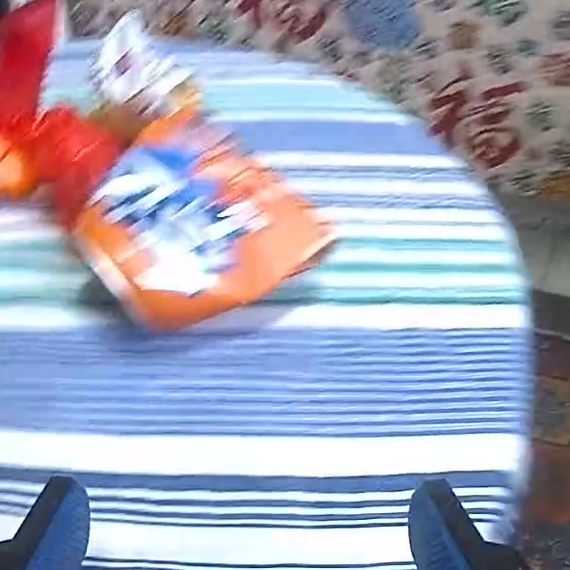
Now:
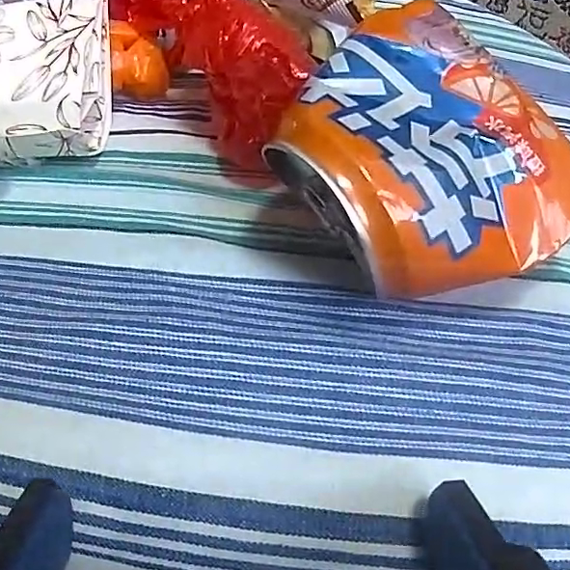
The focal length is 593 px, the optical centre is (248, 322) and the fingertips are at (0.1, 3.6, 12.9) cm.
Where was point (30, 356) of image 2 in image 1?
out of view
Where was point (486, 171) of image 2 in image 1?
[217, 232]
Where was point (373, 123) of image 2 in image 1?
[131, 214]
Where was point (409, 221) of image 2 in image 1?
[147, 279]
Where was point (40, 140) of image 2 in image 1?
out of view
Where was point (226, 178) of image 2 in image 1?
[68, 256]
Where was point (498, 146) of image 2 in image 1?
[230, 212]
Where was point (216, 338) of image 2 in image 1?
[48, 368]
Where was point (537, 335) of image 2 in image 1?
[288, 345]
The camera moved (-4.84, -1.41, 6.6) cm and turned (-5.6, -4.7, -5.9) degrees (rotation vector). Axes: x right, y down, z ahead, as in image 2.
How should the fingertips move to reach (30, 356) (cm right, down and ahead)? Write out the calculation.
In image 1: out of view, so can't triangulate
Estimated depth ≈ 14.7 cm
Right of the camera ≈ -5.7 cm
Down from the camera ≈ 0.9 cm
From the fingertips = (right, down, depth) - fingertips = (-5.7, 0.9, 14.7) - (0.1, 3.6, 12.9) = (-5.8, -2.7, 1.8) cm
Is that point where the fingertips would close? no
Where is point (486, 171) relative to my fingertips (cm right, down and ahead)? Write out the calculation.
In image 1: (217, 232)
Lens distortion: too large to triangulate
Estimated depth ≈ 13.4 cm
Right of the camera ≈ 5.9 cm
Down from the camera ≈ -3.7 cm
From the fingertips = (right, down, depth) - fingertips = (5.9, -3.7, 13.4) - (0.1, 3.6, 12.9) = (5.8, -7.3, 0.5) cm
Is that point where the fingertips would close? no
